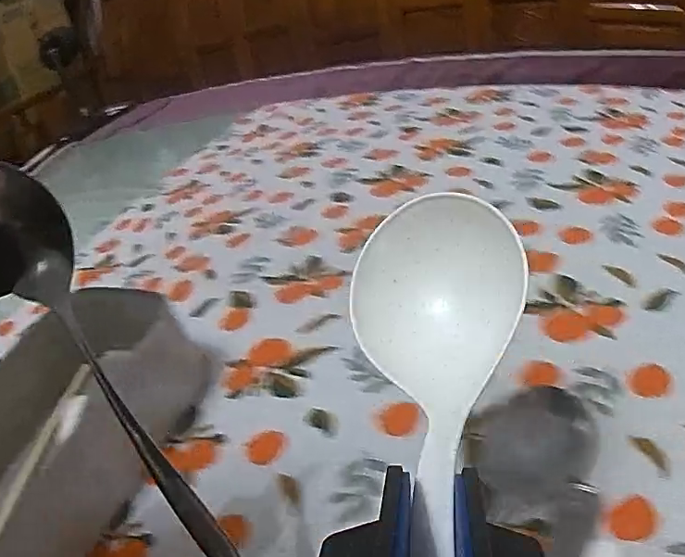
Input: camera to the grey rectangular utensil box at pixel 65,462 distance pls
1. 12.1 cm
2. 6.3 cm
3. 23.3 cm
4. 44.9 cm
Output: 3
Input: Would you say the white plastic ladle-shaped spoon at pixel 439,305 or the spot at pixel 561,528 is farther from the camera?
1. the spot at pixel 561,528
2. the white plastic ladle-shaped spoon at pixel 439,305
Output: 1
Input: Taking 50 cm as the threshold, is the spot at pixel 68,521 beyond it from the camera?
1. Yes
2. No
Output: 2
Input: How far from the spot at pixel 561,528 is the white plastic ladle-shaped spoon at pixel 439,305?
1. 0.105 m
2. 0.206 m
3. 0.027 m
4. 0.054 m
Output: 1
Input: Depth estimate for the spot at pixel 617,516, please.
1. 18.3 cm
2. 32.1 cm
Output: 1
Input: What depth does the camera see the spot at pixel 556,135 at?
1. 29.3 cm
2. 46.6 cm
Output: 2
